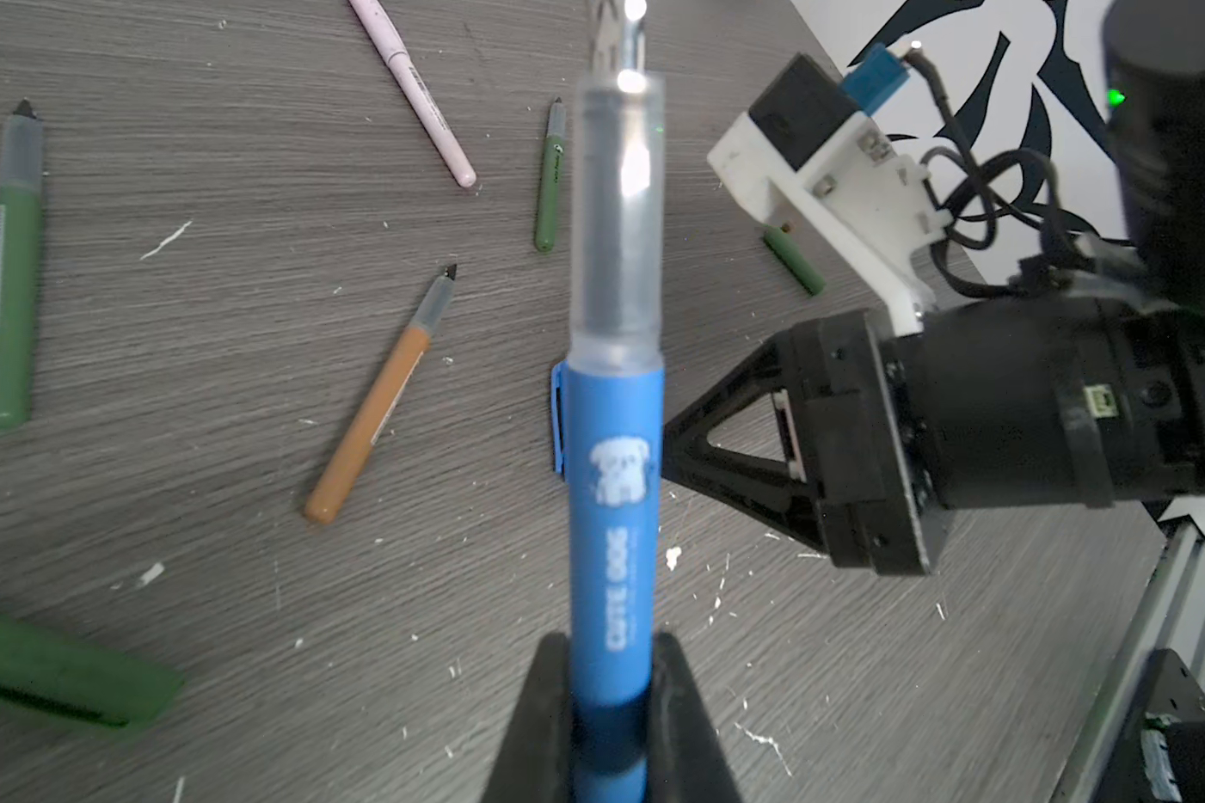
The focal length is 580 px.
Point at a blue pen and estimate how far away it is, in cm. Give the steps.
Pixel: (613, 362)
Edge pixels: (562, 400), (662, 400)
Apparent span = 662 − 562 = 100 px
Physical span ≈ 1.1 cm
Distance = focal length × physical span / apparent span = 580 × 1.1 / 100 = 6.4 cm
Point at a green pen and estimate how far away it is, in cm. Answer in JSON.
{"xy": [17, 205], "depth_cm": 19.5}
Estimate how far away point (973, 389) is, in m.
0.15
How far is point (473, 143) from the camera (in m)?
0.33
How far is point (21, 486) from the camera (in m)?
0.17
